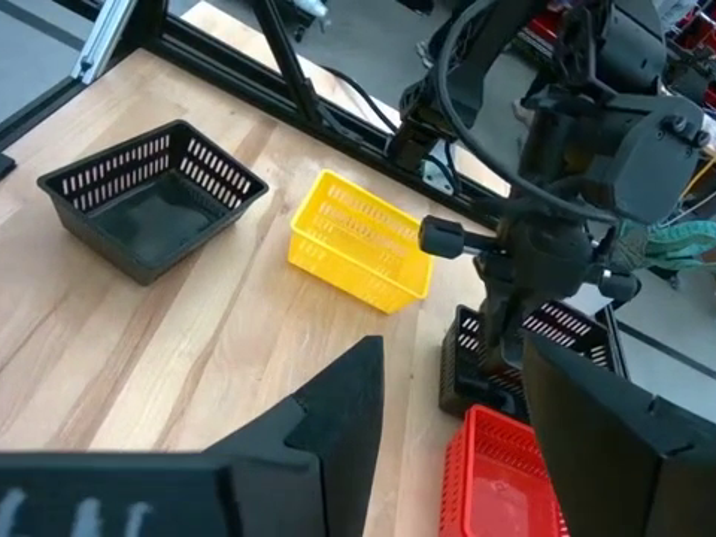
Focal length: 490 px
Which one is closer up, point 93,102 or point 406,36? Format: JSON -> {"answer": "point 93,102"}
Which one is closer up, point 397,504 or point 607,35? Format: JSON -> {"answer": "point 607,35"}
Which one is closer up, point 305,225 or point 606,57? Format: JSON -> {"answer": "point 606,57"}
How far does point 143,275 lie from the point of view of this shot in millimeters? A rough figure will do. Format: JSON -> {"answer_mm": 404}
